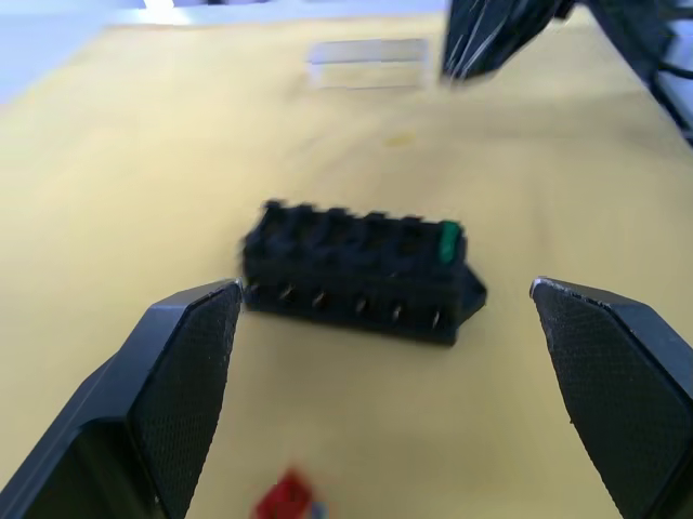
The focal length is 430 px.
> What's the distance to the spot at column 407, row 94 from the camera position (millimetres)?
294 millimetres, roughly.
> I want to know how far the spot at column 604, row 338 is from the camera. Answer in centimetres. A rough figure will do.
7 centimetres.
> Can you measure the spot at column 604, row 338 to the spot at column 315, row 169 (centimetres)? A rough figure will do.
Just about 19 centimetres.
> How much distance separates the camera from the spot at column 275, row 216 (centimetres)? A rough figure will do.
The camera is 18 centimetres from the spot at column 275, row 216.
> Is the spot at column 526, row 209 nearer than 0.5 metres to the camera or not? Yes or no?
yes
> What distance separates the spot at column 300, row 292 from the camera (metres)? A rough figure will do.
The spot at column 300, row 292 sits about 0.17 metres away.
